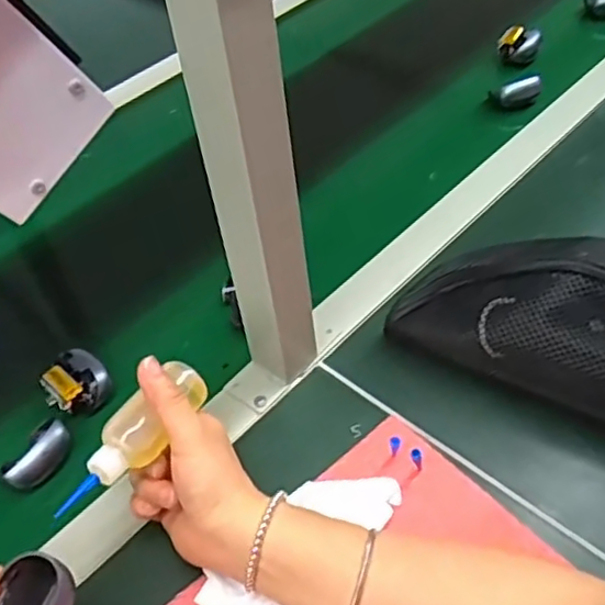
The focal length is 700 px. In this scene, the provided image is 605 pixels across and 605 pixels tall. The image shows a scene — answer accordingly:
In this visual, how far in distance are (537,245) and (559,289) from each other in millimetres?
58

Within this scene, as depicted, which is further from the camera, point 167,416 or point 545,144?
point 545,144

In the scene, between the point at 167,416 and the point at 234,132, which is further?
the point at 167,416

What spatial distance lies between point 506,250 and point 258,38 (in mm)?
265

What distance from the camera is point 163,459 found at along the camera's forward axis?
1.402 ft

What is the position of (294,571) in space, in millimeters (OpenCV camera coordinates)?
(-4, 149, 386)

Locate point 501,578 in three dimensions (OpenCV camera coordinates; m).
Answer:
(0.098, 0.136, 0.344)

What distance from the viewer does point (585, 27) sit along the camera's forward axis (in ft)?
2.726

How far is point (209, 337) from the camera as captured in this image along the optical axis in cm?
57.4

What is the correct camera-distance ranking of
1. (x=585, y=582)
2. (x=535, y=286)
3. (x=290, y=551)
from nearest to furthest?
(x=585, y=582), (x=290, y=551), (x=535, y=286)

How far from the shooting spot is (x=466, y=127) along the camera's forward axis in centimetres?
78.5

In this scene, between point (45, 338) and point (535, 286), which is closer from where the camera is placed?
point (535, 286)

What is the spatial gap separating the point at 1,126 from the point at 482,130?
21.68 inches

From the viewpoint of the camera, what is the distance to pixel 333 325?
0.566 meters

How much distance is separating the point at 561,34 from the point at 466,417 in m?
0.585

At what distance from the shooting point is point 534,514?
449 millimetres

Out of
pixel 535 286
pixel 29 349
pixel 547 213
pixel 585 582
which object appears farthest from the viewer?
pixel 29 349

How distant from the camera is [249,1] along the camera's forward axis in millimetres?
332

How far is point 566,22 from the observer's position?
85.4 cm

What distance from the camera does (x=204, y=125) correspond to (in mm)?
386

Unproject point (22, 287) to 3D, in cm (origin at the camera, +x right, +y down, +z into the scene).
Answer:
(-33.8, -1.8, 85.4)

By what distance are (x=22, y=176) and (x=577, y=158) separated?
0.486 meters

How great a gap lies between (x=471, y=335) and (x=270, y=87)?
0.237 m
